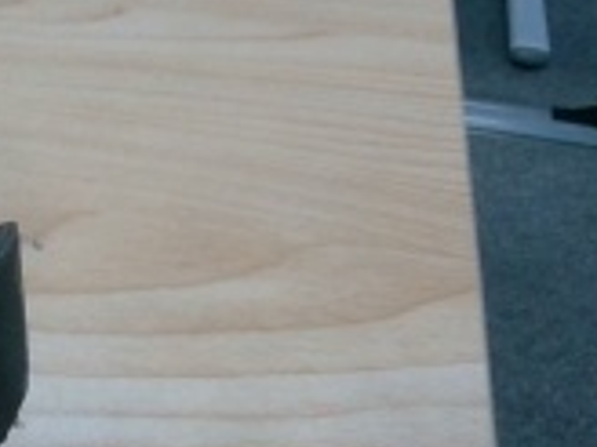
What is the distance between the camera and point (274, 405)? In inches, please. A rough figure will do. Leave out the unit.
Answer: 6
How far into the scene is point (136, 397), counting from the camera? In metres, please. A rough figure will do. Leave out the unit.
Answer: 0.15
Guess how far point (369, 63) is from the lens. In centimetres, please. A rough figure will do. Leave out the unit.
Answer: 24
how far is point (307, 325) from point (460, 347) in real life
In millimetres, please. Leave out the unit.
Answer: 32
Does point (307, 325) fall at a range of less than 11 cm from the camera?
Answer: Nope.
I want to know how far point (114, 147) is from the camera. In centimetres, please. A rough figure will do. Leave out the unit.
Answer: 20
